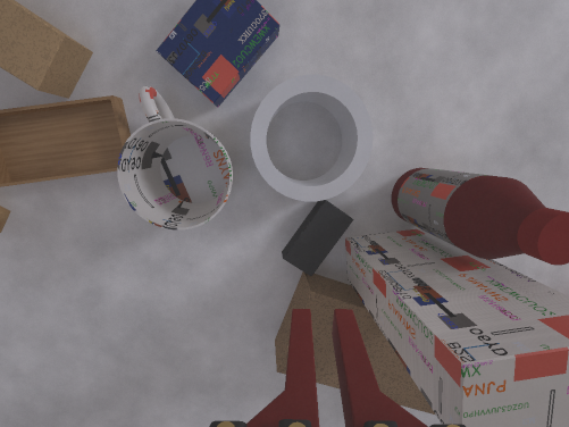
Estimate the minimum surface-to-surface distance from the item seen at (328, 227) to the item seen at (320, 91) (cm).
0.6
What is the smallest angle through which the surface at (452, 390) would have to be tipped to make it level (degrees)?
90
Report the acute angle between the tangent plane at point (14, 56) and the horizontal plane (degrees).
0
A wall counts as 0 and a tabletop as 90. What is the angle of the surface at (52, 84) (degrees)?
0
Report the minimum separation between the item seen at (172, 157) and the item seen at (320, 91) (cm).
1.8
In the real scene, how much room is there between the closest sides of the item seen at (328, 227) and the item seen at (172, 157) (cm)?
8.0
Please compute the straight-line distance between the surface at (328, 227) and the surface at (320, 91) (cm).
12.4
